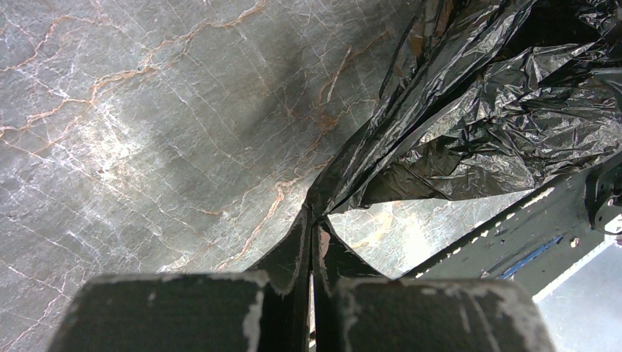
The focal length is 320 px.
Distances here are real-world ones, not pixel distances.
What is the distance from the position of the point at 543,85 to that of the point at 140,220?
0.665 ft

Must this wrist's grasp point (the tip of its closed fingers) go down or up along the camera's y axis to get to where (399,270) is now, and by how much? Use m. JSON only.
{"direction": "down", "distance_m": 0.054}

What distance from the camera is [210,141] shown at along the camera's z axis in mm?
163

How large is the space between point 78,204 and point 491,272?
32.0 centimetres

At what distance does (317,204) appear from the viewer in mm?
136

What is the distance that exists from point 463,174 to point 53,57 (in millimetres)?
182

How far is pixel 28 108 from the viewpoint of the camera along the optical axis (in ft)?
0.427

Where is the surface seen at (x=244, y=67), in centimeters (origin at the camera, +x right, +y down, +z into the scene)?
(-3.7, -5.6, 16.2)

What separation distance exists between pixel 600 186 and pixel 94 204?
1.420 ft

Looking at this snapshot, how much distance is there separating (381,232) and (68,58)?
199 millimetres

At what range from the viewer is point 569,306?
372 mm

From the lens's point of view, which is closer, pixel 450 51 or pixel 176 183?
pixel 450 51

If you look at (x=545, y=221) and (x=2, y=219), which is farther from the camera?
(x=545, y=221)

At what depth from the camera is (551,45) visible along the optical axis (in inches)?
5.40

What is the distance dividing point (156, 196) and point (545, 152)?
0.618 ft

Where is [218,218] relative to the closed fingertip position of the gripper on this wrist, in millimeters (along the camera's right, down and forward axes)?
(-52, 4, 25)

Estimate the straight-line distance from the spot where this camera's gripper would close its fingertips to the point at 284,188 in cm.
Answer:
4.3

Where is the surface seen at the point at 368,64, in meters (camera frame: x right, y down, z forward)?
(0.032, -0.068, 0.191)

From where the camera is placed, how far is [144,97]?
0.147 m

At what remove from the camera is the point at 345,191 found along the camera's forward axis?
134 millimetres

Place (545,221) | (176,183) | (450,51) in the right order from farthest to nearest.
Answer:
(545,221) → (176,183) → (450,51)

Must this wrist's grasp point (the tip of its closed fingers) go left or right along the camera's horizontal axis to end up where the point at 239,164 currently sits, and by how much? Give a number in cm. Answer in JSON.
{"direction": "left", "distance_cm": 4.0}

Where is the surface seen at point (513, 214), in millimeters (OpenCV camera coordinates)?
(180, 34, 286)

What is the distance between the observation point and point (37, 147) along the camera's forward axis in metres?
0.134

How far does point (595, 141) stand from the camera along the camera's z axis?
0.475ft

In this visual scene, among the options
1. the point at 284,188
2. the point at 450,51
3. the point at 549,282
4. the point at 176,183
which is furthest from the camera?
the point at 549,282

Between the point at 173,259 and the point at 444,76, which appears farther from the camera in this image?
the point at 173,259
